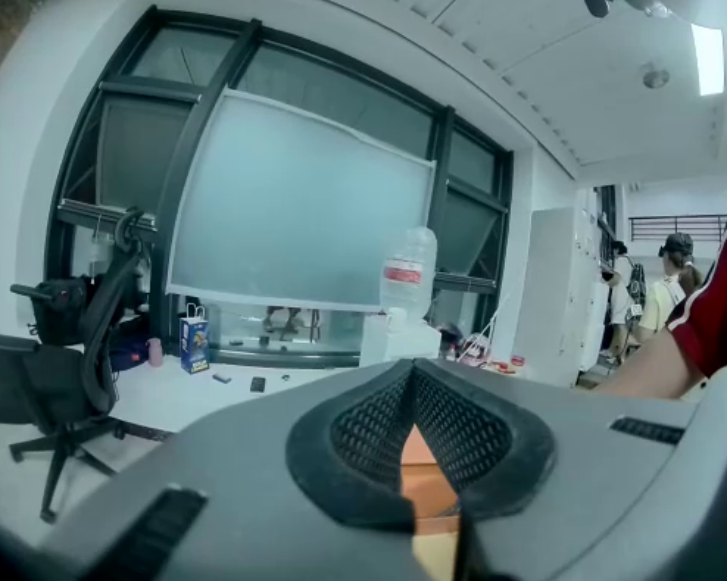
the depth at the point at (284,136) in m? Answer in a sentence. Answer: The depth is 1.20 meters.
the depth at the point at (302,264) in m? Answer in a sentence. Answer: The depth is 1.41 meters.
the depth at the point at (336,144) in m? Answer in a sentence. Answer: The depth is 1.32 meters.
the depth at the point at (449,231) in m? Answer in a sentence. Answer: The depth is 1.84 meters.
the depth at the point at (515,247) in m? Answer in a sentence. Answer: The depth is 1.79 meters.
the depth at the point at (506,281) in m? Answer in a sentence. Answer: The depth is 1.87 meters.
